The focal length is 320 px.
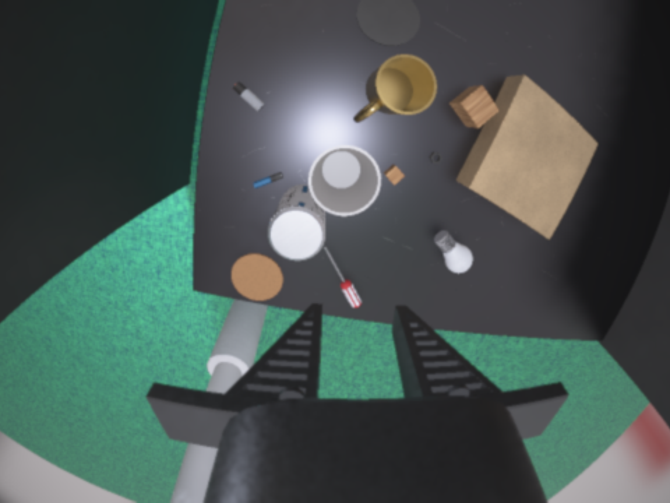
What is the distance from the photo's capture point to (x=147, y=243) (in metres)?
1.238

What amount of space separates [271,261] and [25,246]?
0.445m

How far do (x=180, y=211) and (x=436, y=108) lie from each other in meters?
1.096

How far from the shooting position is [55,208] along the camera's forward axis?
42.5 centimetres

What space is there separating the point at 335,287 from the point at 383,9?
0.437 m

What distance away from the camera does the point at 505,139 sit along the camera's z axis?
38.2 cm

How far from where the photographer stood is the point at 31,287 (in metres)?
0.379

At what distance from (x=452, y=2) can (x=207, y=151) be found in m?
0.429

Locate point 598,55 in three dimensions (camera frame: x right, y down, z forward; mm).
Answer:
(478, -354, 357)

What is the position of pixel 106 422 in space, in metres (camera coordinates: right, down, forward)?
(-1.834, 1.381, 1.840)

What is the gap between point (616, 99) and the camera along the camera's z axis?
1.278ft

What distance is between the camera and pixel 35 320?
1.420m

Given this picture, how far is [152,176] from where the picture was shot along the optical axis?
32.17 inches

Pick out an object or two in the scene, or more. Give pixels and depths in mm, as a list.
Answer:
- cup (344, 180): 450 mm
- battery (268, 179): 439 mm
- screwdriver (346, 287): 508 mm
- can (298, 225): 352 mm
- mug (399, 87): 396 mm
- cube (394, 173): 432 mm

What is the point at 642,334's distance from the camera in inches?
19.94

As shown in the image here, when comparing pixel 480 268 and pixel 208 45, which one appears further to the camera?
pixel 208 45

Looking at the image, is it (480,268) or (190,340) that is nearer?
(480,268)

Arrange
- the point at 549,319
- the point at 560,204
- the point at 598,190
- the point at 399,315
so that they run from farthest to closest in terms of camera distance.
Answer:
the point at 549,319, the point at 598,190, the point at 560,204, the point at 399,315
